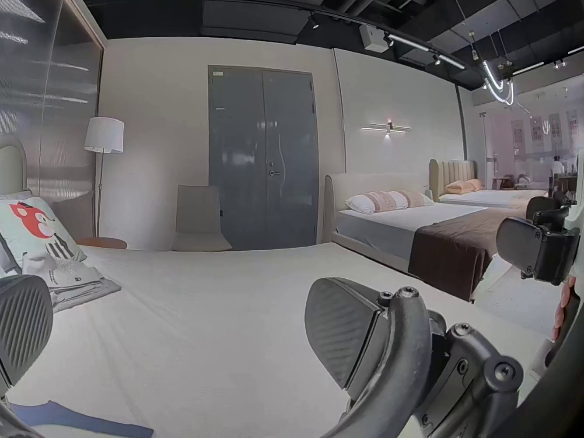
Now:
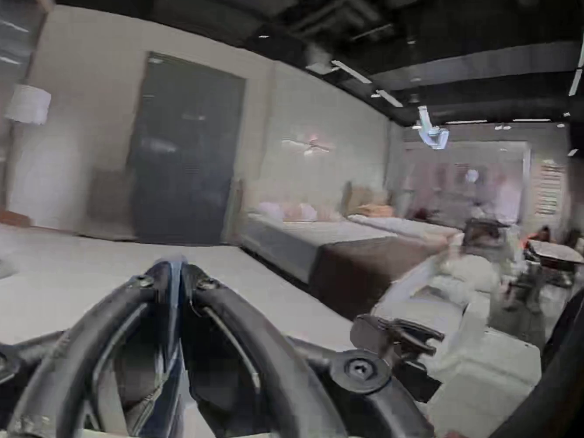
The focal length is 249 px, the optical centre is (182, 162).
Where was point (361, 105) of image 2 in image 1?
[426, 76]
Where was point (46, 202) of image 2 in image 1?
[137, 225]
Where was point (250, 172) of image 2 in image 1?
[333, 167]
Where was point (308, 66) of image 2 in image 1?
[366, 47]
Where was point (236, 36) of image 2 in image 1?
[289, 33]
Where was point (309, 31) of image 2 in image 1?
[357, 10]
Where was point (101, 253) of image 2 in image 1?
[201, 264]
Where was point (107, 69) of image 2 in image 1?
[175, 91]
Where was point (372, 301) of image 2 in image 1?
[476, 278]
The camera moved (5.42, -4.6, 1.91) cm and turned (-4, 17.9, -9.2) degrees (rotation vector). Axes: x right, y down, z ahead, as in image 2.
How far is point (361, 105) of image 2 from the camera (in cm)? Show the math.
In image 1: (426, 76)
Lens distortion: too large to triangulate
Depth by eye ≈ 415.4 cm
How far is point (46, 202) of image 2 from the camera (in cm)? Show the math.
In image 1: (137, 225)
Lens distortion: too large to triangulate
Depth by eye ≈ 255.6 cm
